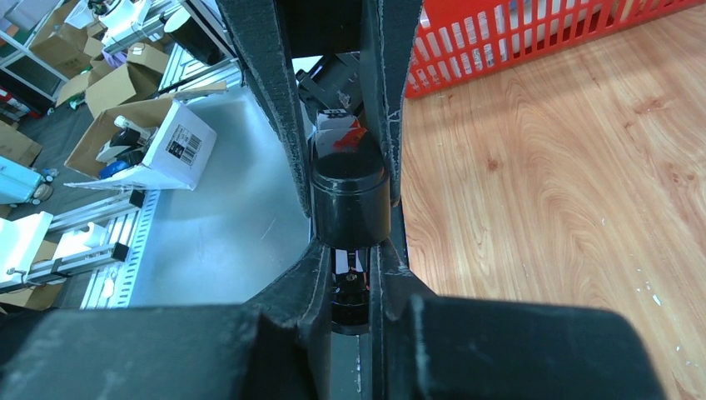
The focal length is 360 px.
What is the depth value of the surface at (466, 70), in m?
about 0.475 metres

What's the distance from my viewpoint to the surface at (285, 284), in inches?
about 3.5 inches

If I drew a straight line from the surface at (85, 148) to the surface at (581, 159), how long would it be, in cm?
about 84.1 centimetres

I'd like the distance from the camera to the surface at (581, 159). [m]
about 0.384 metres

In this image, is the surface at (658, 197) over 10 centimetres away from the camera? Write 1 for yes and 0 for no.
1

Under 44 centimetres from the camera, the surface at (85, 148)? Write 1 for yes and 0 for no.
0

